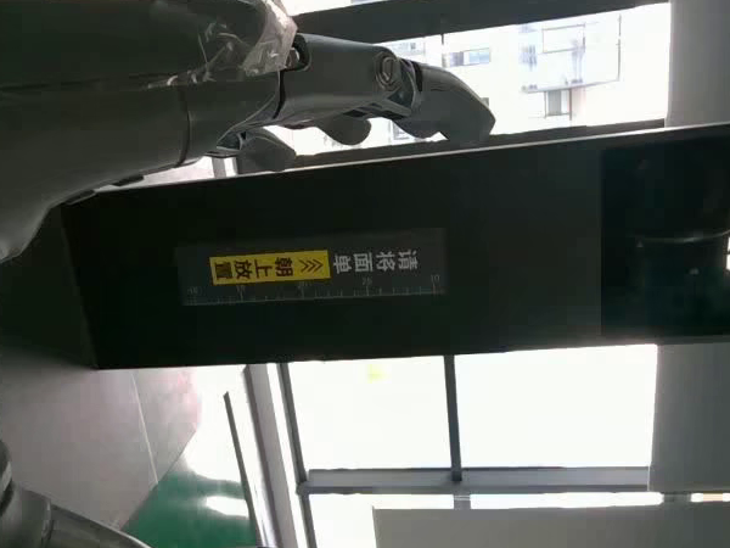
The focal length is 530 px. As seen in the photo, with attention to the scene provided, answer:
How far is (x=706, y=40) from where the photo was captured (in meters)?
2.246

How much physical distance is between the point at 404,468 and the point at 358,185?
2790mm

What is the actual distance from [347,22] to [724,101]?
1692 mm

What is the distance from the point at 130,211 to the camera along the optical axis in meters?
0.447

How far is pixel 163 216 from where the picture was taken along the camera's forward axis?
0.441 m

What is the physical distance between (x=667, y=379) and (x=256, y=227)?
2.633 meters

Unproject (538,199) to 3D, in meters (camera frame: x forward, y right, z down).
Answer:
(0.388, 0.126, -0.055)

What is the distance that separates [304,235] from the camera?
421 mm

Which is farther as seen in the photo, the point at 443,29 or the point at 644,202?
the point at 443,29

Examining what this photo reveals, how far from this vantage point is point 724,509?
261.8 centimetres

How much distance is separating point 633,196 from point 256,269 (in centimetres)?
29.2

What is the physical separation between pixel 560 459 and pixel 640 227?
2765mm

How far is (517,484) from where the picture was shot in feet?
9.232

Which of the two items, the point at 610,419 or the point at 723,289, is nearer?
the point at 723,289

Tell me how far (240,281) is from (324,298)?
0.074 m

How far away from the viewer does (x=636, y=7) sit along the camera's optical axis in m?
2.350

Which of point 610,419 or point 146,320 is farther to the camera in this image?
point 610,419

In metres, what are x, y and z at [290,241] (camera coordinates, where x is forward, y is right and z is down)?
(0.424, -0.061, -0.026)

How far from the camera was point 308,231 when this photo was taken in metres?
0.419

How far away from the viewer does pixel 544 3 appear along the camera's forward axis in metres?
2.388

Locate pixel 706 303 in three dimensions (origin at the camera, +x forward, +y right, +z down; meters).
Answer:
(0.391, 0.249, 0.022)
